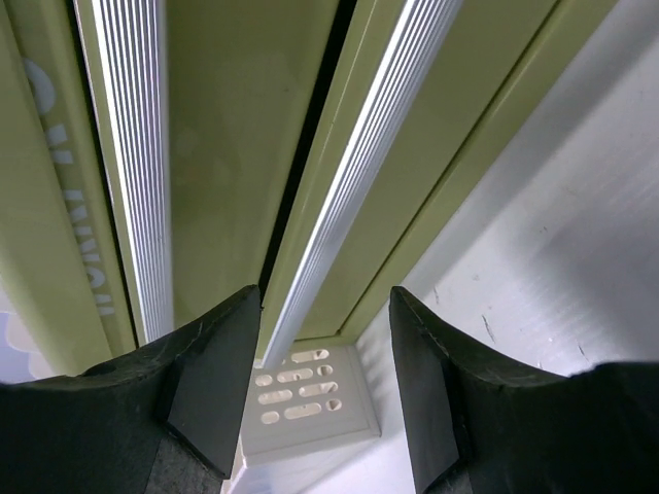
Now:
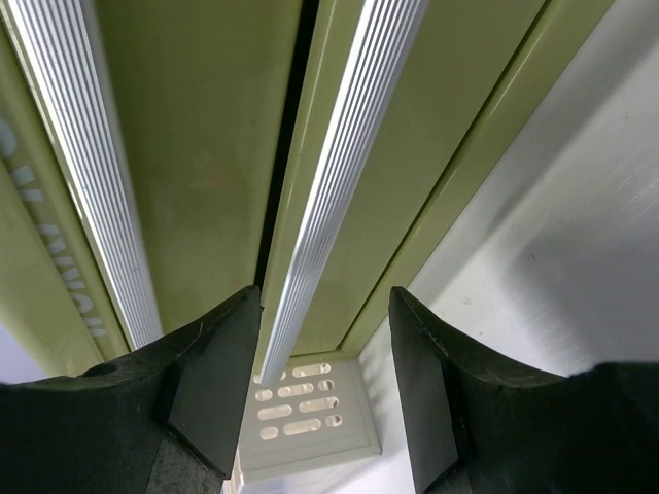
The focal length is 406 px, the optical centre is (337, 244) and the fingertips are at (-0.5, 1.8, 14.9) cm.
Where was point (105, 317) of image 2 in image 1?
[115, 294]
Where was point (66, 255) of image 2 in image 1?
[86, 224]
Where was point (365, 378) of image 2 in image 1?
[363, 362]
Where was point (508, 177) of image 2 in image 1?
[518, 156]
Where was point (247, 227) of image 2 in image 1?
[262, 214]
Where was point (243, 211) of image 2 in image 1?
[260, 198]
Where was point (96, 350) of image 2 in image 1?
[101, 330]
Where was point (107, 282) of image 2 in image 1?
[125, 256]
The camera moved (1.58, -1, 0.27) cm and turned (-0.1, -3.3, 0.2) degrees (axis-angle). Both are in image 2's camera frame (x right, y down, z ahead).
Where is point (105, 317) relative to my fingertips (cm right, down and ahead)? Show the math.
Match in image 1: (115, 294)
Lens distortion: small
Corrected for the turn = (115, 294) rotated by (0.1, 3.3, -0.2) degrees = (145, 293)
Shift in x = 145 - 105 = 40 px
Pixels from centre = 145 - 337 = -192 px
Depth = (focal length * move right - pixels from centre * move ahead) / shift = (406 * 1.58 - (-192) * 0.27) / 40 = (641.48 - (-51.84)) / 40 = 693.32 / 40 = 17.3 cm
Right of the camera = (x - centre x) * depth / focal length = (105 - 337) * 17.3 / 406 = -9.9 cm
Down from the camera = (y - centre y) * depth / focal length = (317 - 244) * 17.3 / 406 = 3.1 cm
From the fingertips = (right, down, depth) - fingertips = (-9.9, 3.1, 17.3) - (-0.5, 1.8, 14.9) = (-9.4, 1.3, 2.4) cm
Is that point where the fingertips would close? no
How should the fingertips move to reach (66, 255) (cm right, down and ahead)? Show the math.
Match in image 1: (86, 224)
Lens distortion: small
Corrected for the turn = (86, 224) rotated by (0.1, 3.3, -0.2) degrees = (117, 225)
Shift in x = 117 - 66 = 51 px
Pixels from centre = 117 - 337 = -220 px
Depth = (focal length * move right - pixels from centre * move ahead) / shift = (406 * 1.58 - (-220) * 0.27) / 51 = (641.48 - (-59.4)) / 51 = 700.88 / 51 = 13.7 cm
Right of the camera: about -9.3 cm
Down from the camera: about 0.4 cm
From the fingertips = (right, down, depth) - fingertips = (-9.3, 0.4, 13.7) - (-0.5, 1.8, 14.9) = (-8.8, -1.4, -1.2) cm
Is that point where the fingertips would close? no
